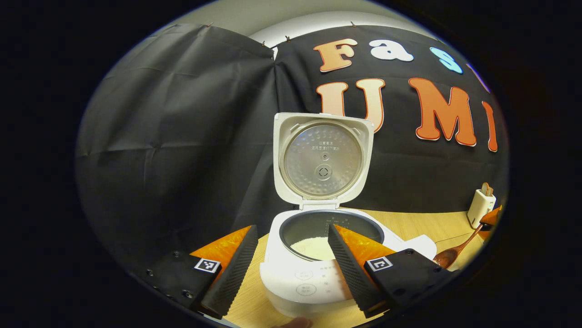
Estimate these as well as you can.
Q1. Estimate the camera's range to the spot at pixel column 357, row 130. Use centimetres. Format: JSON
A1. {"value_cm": 32.7}

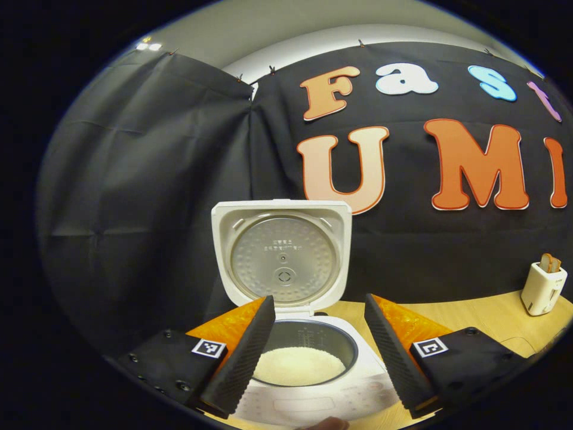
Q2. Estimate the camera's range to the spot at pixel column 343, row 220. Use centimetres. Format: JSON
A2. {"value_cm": 32.7}

